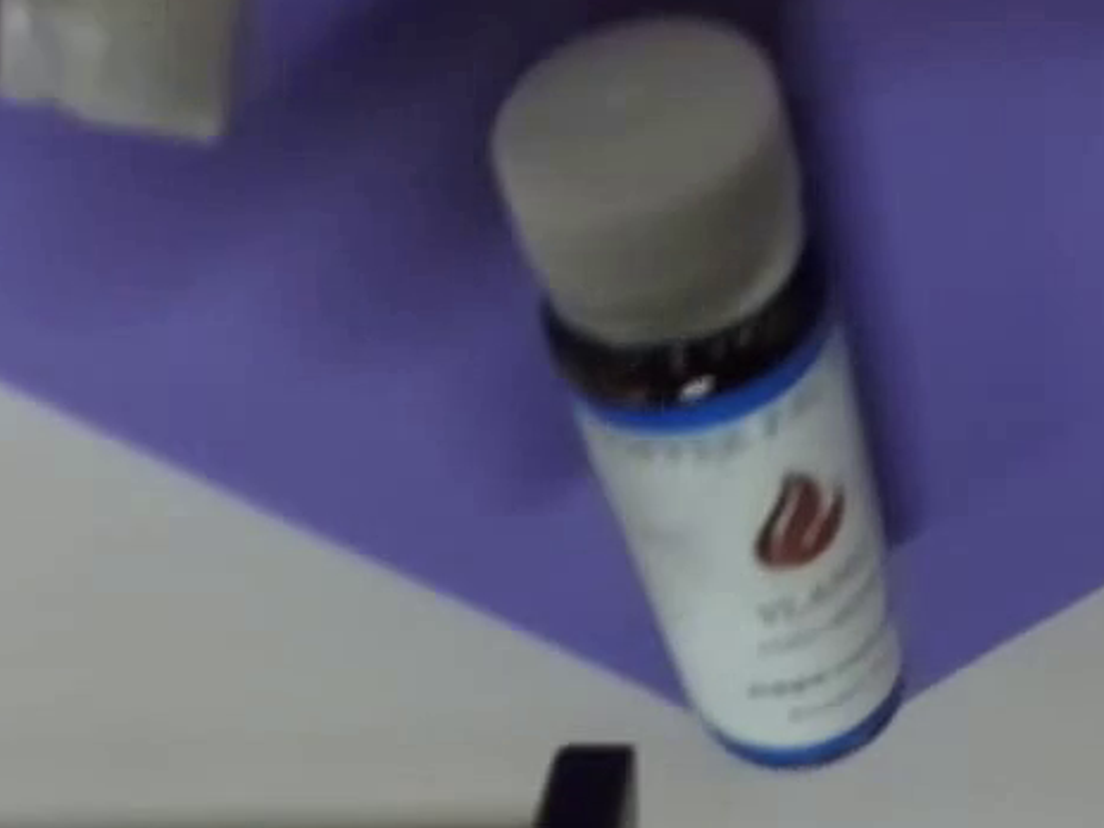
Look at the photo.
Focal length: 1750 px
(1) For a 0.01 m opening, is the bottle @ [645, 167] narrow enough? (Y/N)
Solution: N
